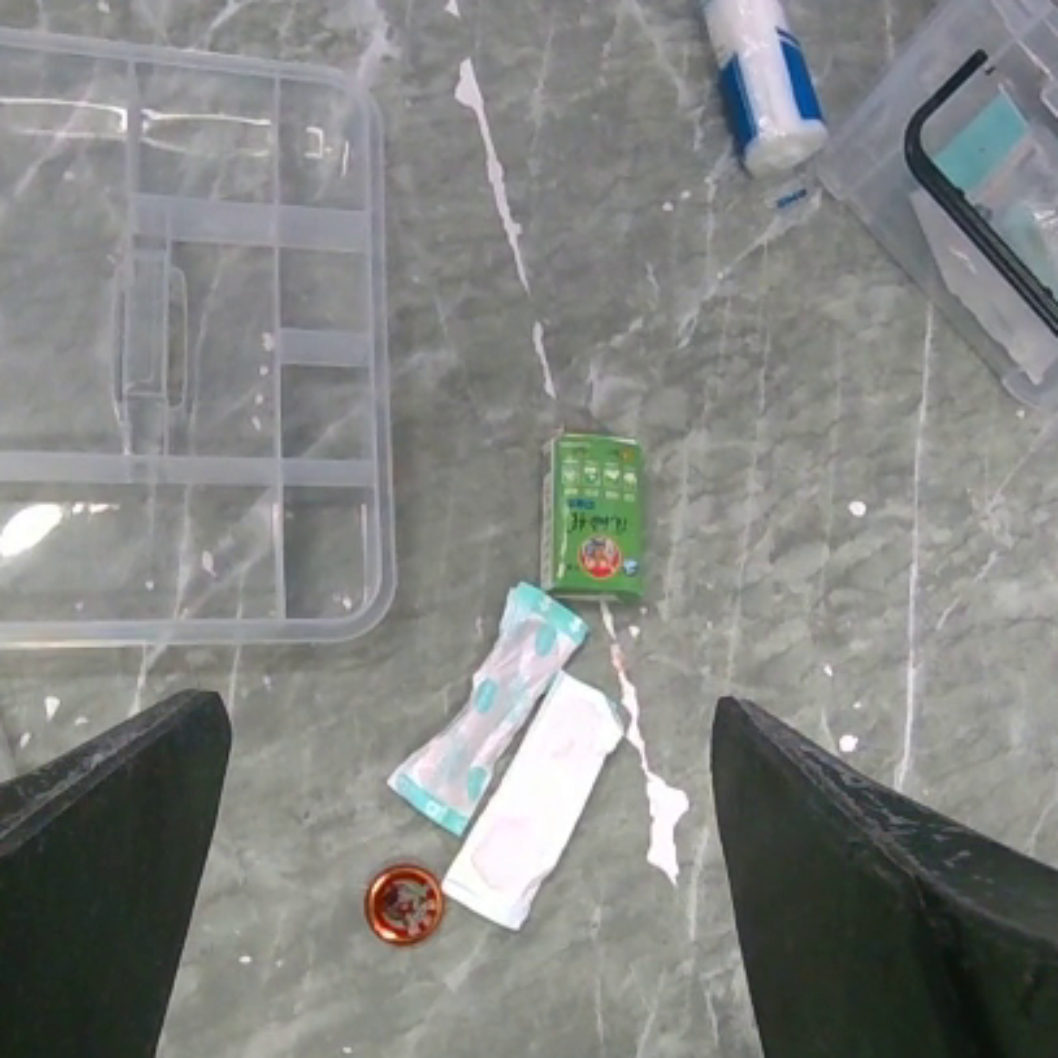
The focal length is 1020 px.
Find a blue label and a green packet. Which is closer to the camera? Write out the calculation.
Blue label: pixel (757, 63), depth ≈ 40.6 cm
Green packet: pixel (599, 513), depth ≈ 36.0 cm
Comparison: 36.0 < 40.6
Closer to the camera: green packet
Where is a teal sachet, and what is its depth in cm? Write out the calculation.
Pixel: (490, 705)
Opposite edges: (422, 812), (557, 602)
Span in the image = sqrt((557 - 422)^2 + (812 - 602)^2) = 250 px
Real span ≈ 8.6 cm
Depth = focal length * real span / span in the image = 1020 * 8.6 / 250 = 35.1 cm
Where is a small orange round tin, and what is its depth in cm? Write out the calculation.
Pixel: (404, 903)
Opposite edges: (365, 904), (445, 904)
Span in the image = 445 - 365 = 80 px
Real span ≈ 2.7 cm
Depth = focal length * real span / span in the image = 1020 * 2.7 / 80 = 34.4 cm
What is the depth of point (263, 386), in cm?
35.9
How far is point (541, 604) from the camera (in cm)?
35.9
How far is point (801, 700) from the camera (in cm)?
39.1
